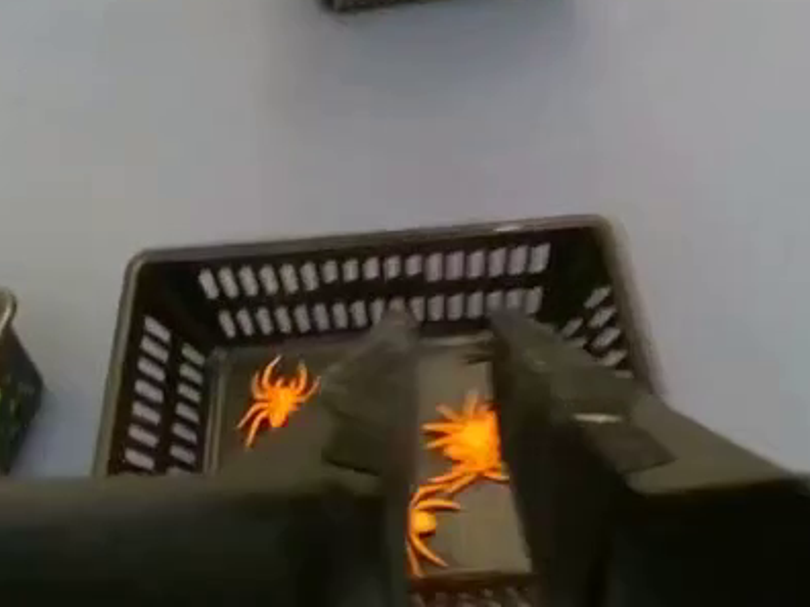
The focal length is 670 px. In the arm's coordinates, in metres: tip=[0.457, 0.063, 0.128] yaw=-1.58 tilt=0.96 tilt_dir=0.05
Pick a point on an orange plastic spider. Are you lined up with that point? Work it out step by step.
Orange plastic spider: pixel (279, 393)
Where the gripper would land, going straight down: (454, 520)
Gap right in the image: about -0.060 m
Gap up in the image: about 0.043 m
Image right, in the arm's axes = (cos(yaw), sin(yaw)) = (cos(-1.58), sin(-1.58)) = (-0.009, -1.000)
Image up, in the arm's axes = (-sin(yaw), cos(yaw)) = (1.000, -0.009)
Move = gap right * image right + gap up * image up = -0.060 * (-0.009, -1.000) + 0.043 * (1.000, -0.009) = (0.044, 0.060) m
New position = tip + move = (0.457, 0.063) + (0.044, 0.060) = (0.501, 0.123) m
Distance to move = sqrt(0.044^2 + 0.060^2) = 0.074 m
Lined up (within 0.02 m)? 0.074 >= 0.02, so no
